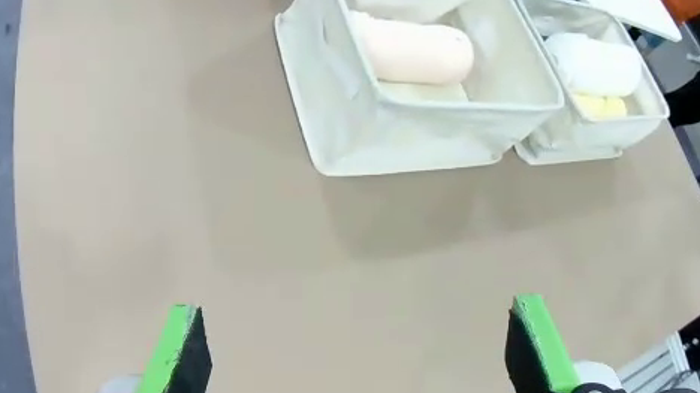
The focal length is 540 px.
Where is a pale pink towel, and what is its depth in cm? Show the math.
Location: (413, 53)
Edge pixels: (404, 83), (414, 23)
Size in pixels = √((414 − 404)² + (83 − 23)²) = 61 px
Actual size ≈ 7.5 cm
Distance = focal length × actual size ÷ size in pixels = 540 × 7.5 ÷ 61 = 66.4 cm
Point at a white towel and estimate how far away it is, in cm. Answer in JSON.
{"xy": [594, 62], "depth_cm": 73.1}
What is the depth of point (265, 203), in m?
0.512
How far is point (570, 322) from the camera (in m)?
0.625
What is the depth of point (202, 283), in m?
0.448
